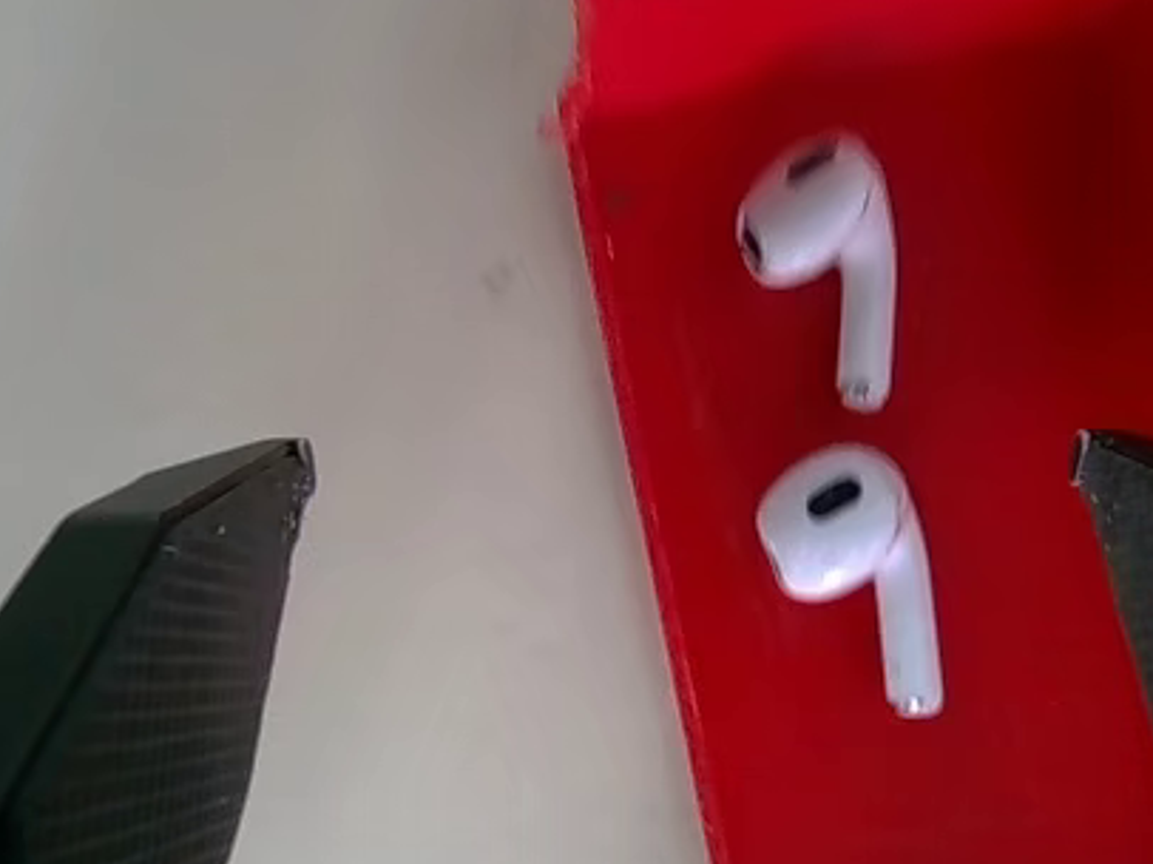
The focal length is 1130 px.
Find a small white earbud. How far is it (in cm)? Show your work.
Location: (839, 518)
Endpoints: (809, 459), (924, 718)
Size in the image = sqrt((924 - 809)^2 + (718 - 459)^2) = 283 px
Real size ≈ 3.4 cm
Distance = focal length * real size / size in the image = 1130 * 3.4 / 283 = 13.6 cm
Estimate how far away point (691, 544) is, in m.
0.146
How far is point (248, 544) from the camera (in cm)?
8.7
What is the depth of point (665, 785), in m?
0.140
